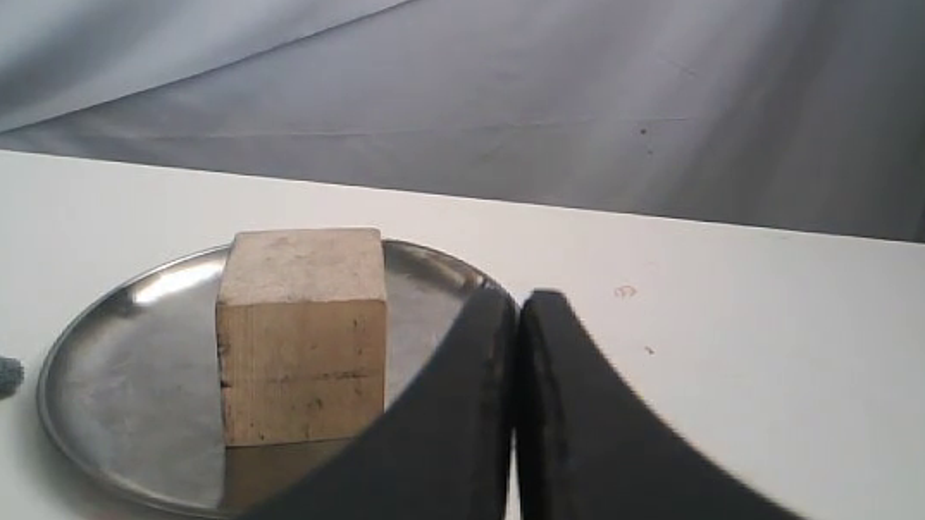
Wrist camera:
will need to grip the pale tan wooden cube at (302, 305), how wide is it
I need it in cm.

7.7

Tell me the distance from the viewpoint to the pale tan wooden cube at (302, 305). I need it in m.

0.400

